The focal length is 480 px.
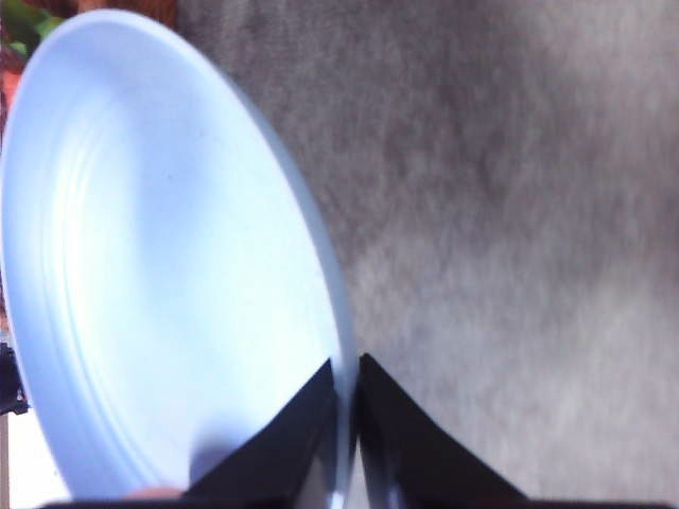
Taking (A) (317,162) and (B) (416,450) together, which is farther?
(A) (317,162)

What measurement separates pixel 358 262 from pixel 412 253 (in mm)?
28

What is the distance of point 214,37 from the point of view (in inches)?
10.27

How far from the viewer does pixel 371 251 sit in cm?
20.8

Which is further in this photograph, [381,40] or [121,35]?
[381,40]

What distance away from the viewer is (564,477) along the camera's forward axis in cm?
16.6

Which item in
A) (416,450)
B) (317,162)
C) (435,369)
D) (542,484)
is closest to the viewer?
(416,450)

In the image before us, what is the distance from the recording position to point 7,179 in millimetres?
194

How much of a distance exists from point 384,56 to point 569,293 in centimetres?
11.6

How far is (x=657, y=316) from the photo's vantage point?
14.5 centimetres

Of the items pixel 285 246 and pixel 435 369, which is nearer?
pixel 285 246

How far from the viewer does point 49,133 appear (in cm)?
18.3

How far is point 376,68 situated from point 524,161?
0.244 feet

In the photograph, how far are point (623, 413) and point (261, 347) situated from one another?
0.382 ft

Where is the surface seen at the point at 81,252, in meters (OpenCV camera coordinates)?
(-0.116, 0.000, 0.210)

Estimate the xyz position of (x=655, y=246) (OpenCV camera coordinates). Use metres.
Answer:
(0.091, -0.002, 0.143)

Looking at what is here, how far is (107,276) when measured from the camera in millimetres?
205

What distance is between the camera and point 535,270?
166 millimetres

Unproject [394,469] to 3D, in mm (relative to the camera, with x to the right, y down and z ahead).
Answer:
(7, 33, 73)

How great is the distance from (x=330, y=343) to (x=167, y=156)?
0.332ft

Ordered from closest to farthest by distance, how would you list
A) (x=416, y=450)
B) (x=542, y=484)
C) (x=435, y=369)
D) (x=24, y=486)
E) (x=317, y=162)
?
1. (x=416, y=450)
2. (x=542, y=484)
3. (x=435, y=369)
4. (x=317, y=162)
5. (x=24, y=486)

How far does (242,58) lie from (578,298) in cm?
19.6

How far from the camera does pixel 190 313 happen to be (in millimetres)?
177
